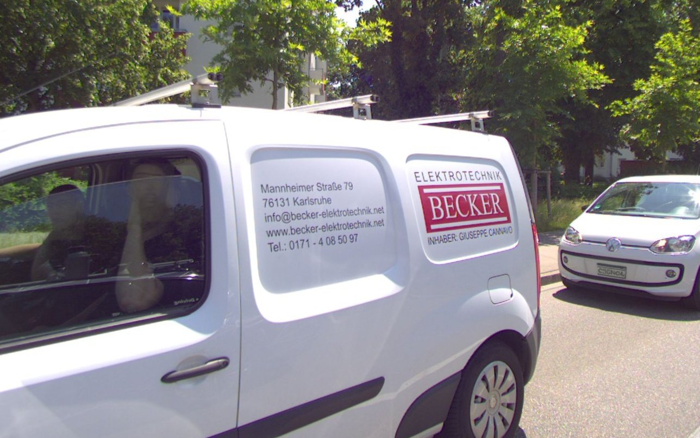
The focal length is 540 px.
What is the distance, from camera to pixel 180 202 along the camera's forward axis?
1.98m

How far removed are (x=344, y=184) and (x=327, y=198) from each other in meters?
0.13

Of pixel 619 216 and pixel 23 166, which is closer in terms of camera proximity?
pixel 23 166

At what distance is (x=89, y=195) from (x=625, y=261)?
6.22 m

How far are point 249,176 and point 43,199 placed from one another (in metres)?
0.69

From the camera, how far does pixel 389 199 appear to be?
2.49 metres

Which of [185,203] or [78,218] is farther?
[78,218]

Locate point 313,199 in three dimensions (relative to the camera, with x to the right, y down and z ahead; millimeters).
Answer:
(-150, -80, 2203)

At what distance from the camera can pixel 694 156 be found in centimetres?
3294

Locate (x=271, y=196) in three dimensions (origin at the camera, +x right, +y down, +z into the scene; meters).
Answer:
(-0.29, -0.08, 2.00)

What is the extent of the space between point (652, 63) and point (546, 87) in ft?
46.5

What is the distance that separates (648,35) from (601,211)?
20.6 meters

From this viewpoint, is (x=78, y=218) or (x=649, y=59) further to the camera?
(x=649, y=59)

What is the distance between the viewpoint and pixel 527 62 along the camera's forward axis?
1316 centimetres

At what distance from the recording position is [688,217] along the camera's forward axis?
6392 millimetres

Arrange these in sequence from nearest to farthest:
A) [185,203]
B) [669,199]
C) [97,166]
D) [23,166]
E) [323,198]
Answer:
[23,166]
[97,166]
[185,203]
[323,198]
[669,199]

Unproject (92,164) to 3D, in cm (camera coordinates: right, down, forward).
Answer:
(-86, -17, 177)

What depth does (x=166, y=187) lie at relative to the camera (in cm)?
173

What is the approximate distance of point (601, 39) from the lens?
24232mm

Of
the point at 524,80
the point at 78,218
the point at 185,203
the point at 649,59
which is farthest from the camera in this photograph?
the point at 649,59

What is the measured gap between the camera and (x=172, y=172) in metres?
2.09

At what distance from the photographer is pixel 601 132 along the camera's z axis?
999 inches

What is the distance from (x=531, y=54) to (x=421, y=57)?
141 inches
